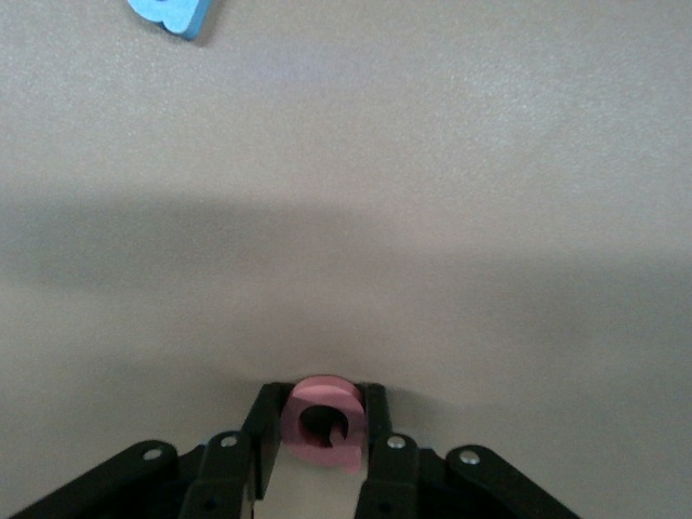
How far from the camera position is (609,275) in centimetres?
14.4

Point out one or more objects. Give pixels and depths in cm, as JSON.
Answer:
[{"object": "red letter", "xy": [320, 422], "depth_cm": 15.5}]

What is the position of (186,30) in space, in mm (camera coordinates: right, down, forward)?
(-49, -70, 124)

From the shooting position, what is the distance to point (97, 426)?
0.159 m

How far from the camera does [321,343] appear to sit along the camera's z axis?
0.151 metres

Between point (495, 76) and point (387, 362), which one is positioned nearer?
point (495, 76)

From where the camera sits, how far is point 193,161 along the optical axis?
0.454ft

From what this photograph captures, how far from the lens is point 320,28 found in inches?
5.10

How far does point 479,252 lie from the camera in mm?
143

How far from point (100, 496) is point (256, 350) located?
64 mm

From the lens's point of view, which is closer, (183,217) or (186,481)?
(186,481)

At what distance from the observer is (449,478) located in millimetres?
109

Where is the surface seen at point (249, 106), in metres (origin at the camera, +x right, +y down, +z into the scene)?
(-0.032, -0.051, 0.135)

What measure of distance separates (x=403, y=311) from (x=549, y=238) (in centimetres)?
5.6

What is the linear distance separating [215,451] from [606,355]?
0.136 metres

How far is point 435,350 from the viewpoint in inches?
5.94

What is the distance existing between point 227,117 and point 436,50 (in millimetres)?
70

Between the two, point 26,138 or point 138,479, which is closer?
point 138,479
